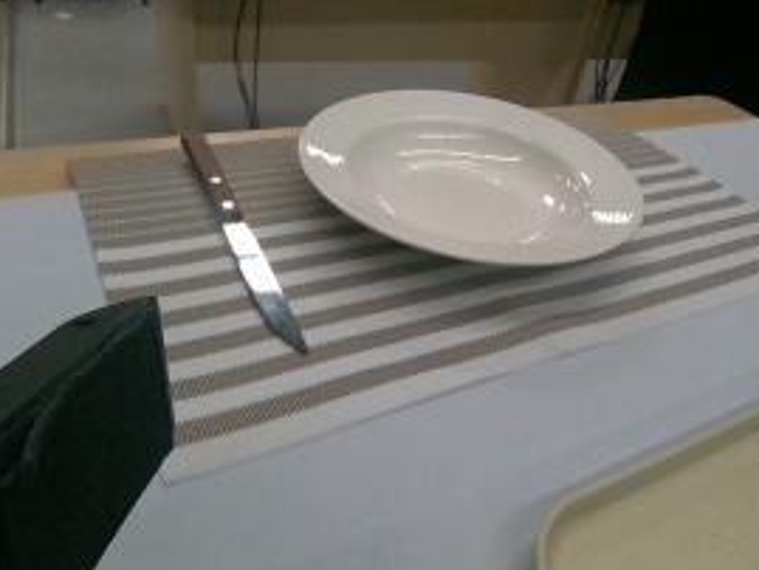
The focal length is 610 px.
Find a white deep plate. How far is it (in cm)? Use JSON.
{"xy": [466, 170], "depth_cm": 42.2}
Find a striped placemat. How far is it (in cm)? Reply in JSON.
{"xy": [373, 320], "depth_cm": 30.5}
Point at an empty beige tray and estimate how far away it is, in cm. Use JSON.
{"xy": [740, 562], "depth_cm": 22.8}
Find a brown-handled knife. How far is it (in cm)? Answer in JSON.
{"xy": [244, 246], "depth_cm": 33.0}
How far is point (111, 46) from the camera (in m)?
2.268
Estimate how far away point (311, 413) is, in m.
0.256
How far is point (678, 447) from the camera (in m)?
0.251
